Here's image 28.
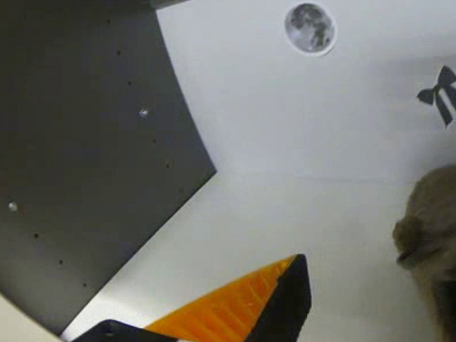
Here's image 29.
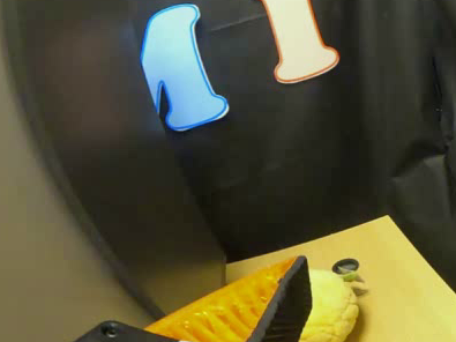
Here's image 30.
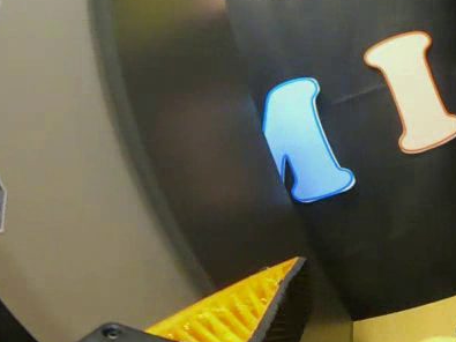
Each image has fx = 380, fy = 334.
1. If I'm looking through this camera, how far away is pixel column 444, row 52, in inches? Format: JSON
{"answer_in": 27.9}
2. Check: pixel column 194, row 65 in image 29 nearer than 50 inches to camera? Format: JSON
{"answer": true}
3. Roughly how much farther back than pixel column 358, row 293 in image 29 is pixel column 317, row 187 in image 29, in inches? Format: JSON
{"answer_in": 11.9}
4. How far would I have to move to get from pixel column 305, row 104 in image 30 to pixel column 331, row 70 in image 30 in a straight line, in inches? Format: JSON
{"answer_in": 4.6}
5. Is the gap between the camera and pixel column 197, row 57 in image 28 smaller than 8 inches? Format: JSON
{"answer": false}
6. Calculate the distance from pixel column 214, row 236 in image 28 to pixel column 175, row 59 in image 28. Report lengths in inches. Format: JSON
{"answer_in": 7.3}
